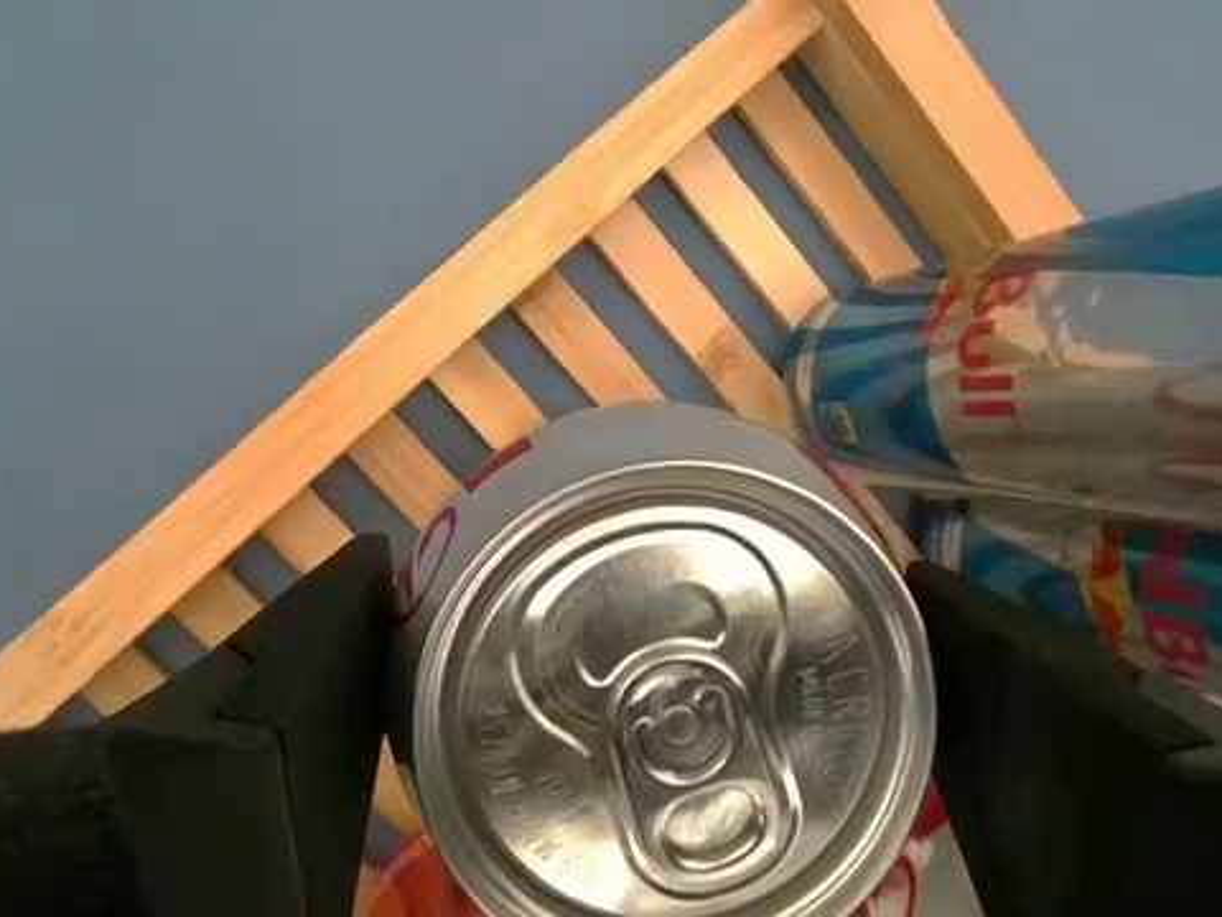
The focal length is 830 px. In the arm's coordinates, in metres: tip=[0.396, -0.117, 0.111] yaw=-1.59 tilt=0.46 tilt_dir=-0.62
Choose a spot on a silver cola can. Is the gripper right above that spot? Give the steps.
Silver cola can: at (665, 678)
Where the gripper would land: (675, 606)
Error right in the image ≈ -0.003 m
Error up in the image ≈ -0.009 m
Image right, in the arm's axes = (cos(yaw), sin(yaw)) = (cos(-1.59), sin(-1.59)) = (-0.019, -1.000)
Image up, in the arm's axes = (-sin(yaw), cos(yaw)) = (1.000, -0.019)
Move = error right × image right + error up × image up = -0.003 × (-0.019, -1.000) + (-0.009) × (1.000, -0.019) = (-0.009, 0.003) m
New position = tip + move = (0.396, -0.117) + (-0.009, 0.003) = (0.387, -0.114) m
Length of the move = √((-0.009)² + 0.003²) = 0.009 m
Lined up (within 0.02 m)? 0.009 < 0.02, so yes
